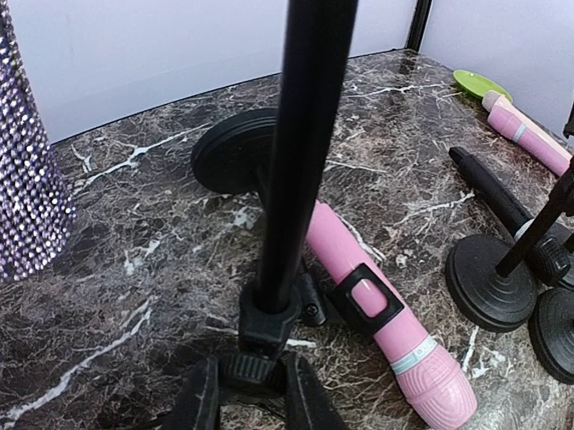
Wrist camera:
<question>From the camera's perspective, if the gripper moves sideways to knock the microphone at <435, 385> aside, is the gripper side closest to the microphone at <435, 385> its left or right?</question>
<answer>right</answer>
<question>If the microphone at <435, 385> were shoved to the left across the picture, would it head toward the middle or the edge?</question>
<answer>the middle</answer>
